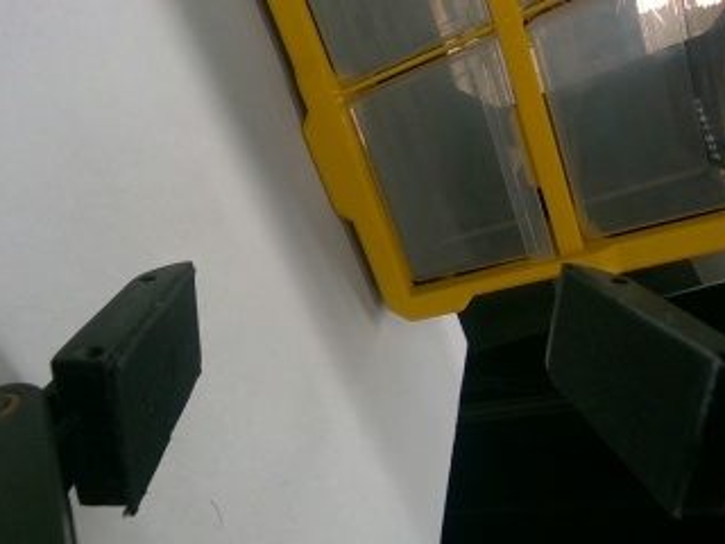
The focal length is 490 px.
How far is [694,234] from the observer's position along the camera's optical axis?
0.807 feet

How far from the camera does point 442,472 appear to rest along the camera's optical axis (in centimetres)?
35.0

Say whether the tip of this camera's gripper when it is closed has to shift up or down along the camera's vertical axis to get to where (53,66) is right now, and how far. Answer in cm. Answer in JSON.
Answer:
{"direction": "up", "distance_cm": 6.4}

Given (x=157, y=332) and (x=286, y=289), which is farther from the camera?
(x=286, y=289)

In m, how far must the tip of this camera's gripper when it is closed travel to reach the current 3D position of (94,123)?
0.098

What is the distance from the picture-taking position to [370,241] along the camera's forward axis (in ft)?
0.928

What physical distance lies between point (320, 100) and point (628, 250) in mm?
174

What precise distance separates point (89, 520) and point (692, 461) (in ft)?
0.335

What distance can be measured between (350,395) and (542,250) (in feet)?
0.410

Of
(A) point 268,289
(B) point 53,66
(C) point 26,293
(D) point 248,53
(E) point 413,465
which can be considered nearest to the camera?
(C) point 26,293

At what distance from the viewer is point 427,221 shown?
279 millimetres

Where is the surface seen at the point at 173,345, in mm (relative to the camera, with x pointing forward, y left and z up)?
(84, 33, -13)

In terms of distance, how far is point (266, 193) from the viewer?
0.220 m

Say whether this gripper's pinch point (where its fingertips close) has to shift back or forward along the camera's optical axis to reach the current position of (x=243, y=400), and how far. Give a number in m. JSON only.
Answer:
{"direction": "forward", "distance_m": 0.059}

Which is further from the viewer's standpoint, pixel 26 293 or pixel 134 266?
pixel 134 266

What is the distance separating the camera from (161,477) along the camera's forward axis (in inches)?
5.20

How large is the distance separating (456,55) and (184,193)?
153mm

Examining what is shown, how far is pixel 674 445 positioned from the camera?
0.075 m

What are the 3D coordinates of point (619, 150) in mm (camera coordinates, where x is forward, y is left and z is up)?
(248, -124, 59)

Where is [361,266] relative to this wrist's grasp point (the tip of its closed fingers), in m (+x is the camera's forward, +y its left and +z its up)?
(0.187, 0.002, 0.010)

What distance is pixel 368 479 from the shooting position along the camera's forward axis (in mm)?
243

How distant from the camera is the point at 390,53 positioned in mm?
252

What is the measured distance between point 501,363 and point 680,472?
151.4 centimetres

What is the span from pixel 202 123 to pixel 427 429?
247 millimetres

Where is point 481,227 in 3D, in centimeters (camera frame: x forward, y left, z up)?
(27.3, -6.4, 2.4)

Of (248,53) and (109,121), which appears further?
(248,53)

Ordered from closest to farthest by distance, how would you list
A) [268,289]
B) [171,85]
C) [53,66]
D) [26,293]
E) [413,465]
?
[26,293]
[53,66]
[171,85]
[268,289]
[413,465]
